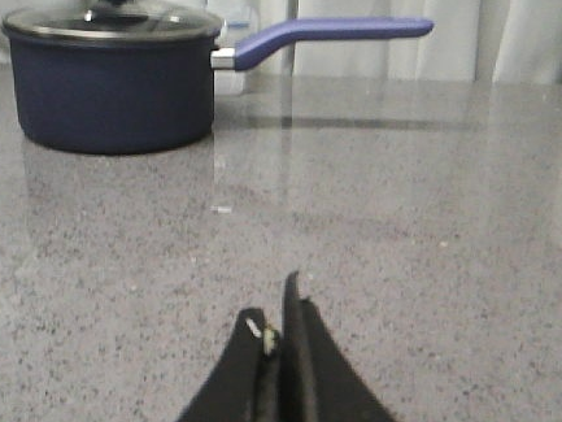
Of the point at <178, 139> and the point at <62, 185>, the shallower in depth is the point at <62, 185>.
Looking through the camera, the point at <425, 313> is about 30.3 cm away.
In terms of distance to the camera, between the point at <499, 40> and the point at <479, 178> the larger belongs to the point at <499, 40>.
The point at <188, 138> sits 49.8 cm from the camera.
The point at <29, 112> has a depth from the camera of 47.6 cm.
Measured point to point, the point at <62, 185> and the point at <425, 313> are 25.0 cm apart.
